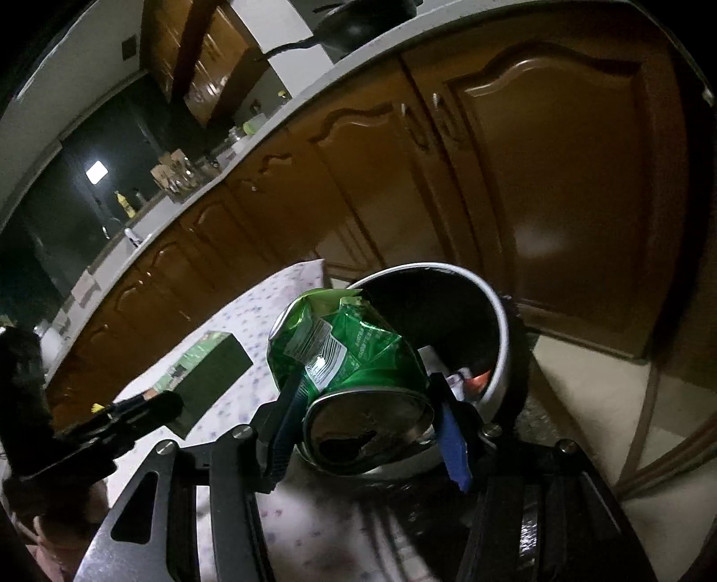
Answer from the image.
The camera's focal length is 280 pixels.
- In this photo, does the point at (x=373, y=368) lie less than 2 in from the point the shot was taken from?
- No
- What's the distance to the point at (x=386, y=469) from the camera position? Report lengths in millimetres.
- 143 mm
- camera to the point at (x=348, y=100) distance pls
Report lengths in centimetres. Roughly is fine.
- 48 cm
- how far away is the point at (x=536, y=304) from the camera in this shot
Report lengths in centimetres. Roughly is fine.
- 58 cm
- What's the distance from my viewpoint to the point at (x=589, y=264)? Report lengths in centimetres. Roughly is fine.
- 39 cm
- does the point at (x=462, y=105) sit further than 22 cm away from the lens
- Yes
